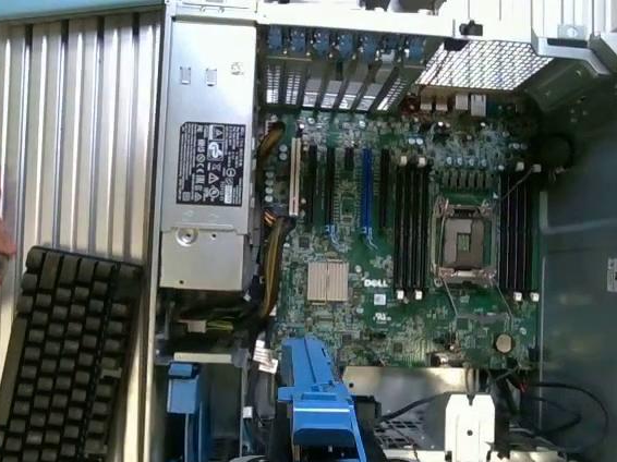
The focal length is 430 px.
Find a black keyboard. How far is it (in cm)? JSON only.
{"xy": [70, 345], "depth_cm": 45.2}
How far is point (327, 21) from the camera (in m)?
0.335
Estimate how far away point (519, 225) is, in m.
0.494
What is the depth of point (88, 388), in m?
0.455
